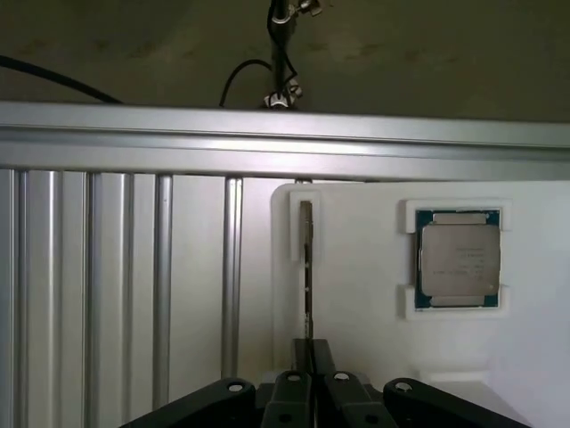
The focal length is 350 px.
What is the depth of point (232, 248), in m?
0.20
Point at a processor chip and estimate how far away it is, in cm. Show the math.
Location: (458, 242)
Edge pixels: (457, 212), (457, 306)
Size in the image = 306 - 212 = 94 px
Actual size ≈ 5.0 cm
Depth = focal length * actual size / size in the image = 350 * 5.0 / 94 = 18.6 cm
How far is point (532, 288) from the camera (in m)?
0.20
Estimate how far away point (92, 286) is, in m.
0.20
